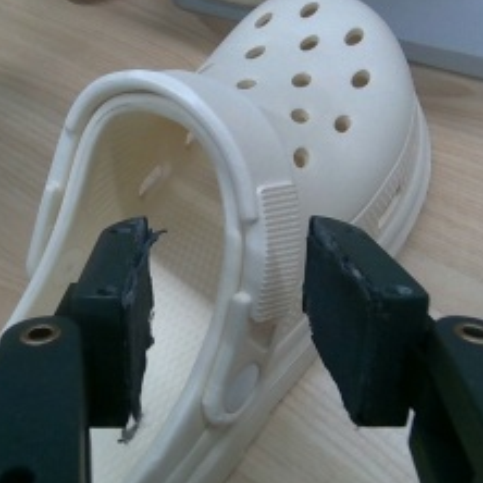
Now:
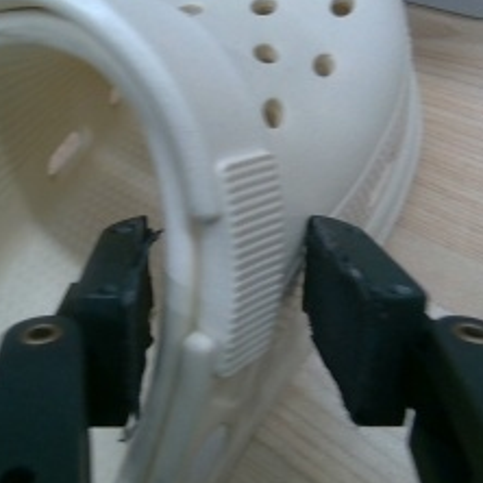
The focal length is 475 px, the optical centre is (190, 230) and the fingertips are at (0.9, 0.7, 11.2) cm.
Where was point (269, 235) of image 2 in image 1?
[291, 241]
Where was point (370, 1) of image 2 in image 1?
[382, 76]
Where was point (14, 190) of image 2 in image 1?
[116, 205]
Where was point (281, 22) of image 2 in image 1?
[313, 92]
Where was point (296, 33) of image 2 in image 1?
[324, 100]
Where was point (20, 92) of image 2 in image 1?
[127, 137]
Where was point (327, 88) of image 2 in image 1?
[344, 140]
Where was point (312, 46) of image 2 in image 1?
[334, 110]
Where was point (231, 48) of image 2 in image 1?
[275, 112]
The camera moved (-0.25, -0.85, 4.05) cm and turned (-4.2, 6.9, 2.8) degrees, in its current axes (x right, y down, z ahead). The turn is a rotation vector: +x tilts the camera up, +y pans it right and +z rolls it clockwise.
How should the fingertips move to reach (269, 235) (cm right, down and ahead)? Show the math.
In image 1: (291, 241)
Lens distortion: small
Corrected for the turn = (291, 241) rotated by (4.2, -6.9, -2.8) degrees = (232, 203)
Shift in x = 232 - 269 = -37 px
Pixels from centre = 232 - 190 = 42 px
Depth = (focal length * move right - pixels from centre * move ahead) / shift = (475 * (-0.25) - 42 * 4.05) / (-37) = (-118.75 - 170.1) / (-37) = -288.85 / (-37) = 7.8 cm
Right of the camera = (x - centre x) * depth / focal length = (269 - 190) * 7.8 / 475 = 1.3 cm
Down from the camera = (y - centre y) * depth / focal length = (235 - 230) * 7.8 / 475 = 0.1 cm
From the fingertips = (right, down, depth) - fingertips = (1.3, 0.1, 7.8) - (0.9, 0.7, 11.2) = (0.4, -0.6, -3.4) cm
Is that point where the fingertips would close? maybe
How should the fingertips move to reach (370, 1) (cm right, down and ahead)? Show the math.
In image 1: (382, 76)
Lens distortion: small
Corrected for the turn = (382, 76) rotated by (4.2, -6.9, -2.8) degrees = (314, 36)
Shift in x = 314 - 370 = -56 px
Pixels from centre = 314 - 190 = 124 px
Depth = (focal length * move right - pixels from centre * move ahead) / shift = (475 * (-0.25) - 124 * 4.05) / (-56) = (-118.75 - 502.2) / (-56) = -620.95 / (-56) = 11.1 cm
Right of the camera = (x - centre x) * depth / focal length = (370 - 190) * 11.1 / 475 = 4.2 cm
Down from the camera = (y - centre y) * depth / focal length = (1 - 230) * 11.1 / 475 = -5.4 cm
From the fingertips = (right, down, depth) - fingertips = (4.2, -5.4, 11.1) - (0.9, 0.7, 11.2) = (3.3, -6.1, -0.1) cm
Is that point where the fingertips would close? no
